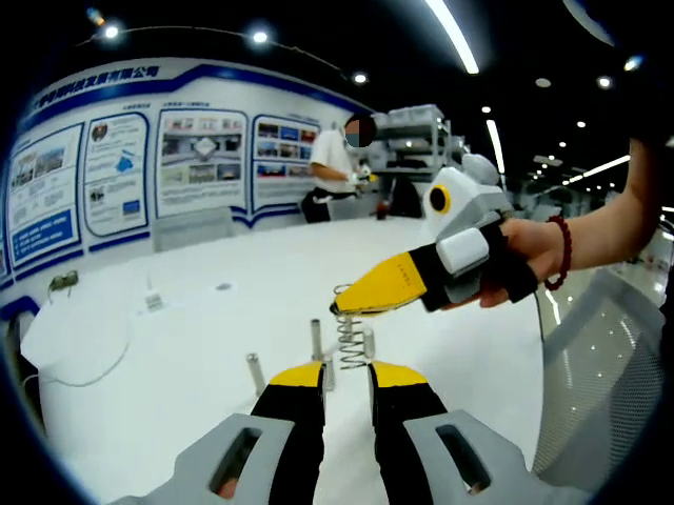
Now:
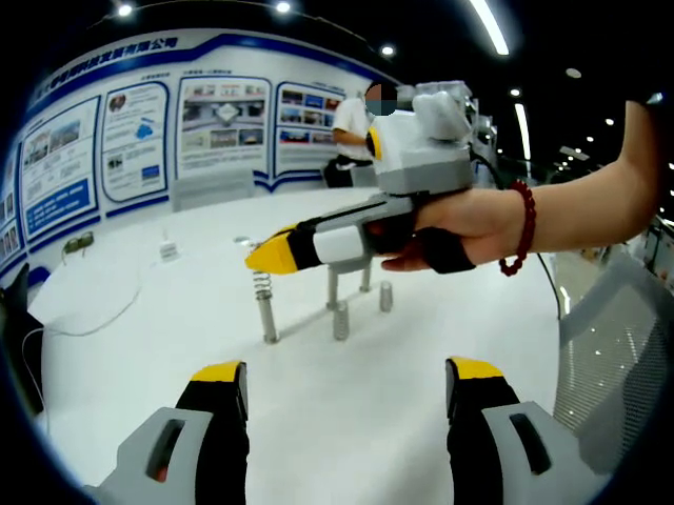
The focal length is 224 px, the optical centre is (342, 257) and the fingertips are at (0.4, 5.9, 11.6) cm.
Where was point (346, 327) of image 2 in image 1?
[332, 378]
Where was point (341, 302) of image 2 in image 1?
[326, 353]
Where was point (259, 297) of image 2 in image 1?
[249, 358]
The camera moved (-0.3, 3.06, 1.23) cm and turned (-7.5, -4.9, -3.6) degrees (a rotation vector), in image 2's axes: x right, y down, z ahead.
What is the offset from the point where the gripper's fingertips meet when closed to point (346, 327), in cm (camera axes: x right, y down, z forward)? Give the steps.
In image 1: (332, 378)
Lens distortion: too large to triangulate
Depth by eye ~ 22.7 cm
Right of the camera ~ 0.5 cm
Down from the camera ~ 7.4 cm
Offset = (right, down, depth) - fingertips = (0.5, 7.4, 22.7) - (0.4, 5.9, 11.6) = (0.1, 1.5, 11.1) cm
Between the fingers? no
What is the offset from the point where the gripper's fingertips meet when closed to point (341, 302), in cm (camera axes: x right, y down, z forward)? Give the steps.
In image 1: (326, 353)
Lens distortion: too large to triangulate
Depth by eye ~ 26.4 cm
Right of the camera = (x - centre x) * depth / focal length = (341 - 342) * 26.4 / 224 = -0.1 cm
Down from the camera = (y - centre y) * depth / focal length = (302 - 257) * 26.4 / 224 = 5.3 cm
Offset = (right, down, depth) - fingertips = (-0.1, 5.3, 26.4) - (0.4, 5.9, 11.6) = (-0.5, -0.6, 14.8) cm
Between the fingers? no
